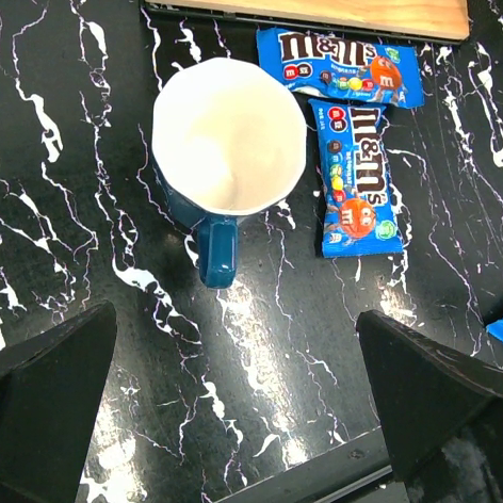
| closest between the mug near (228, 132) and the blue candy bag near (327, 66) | The mug |
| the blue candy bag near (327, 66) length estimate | 5.5 in |
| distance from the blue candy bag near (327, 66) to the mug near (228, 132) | 5.6 in |
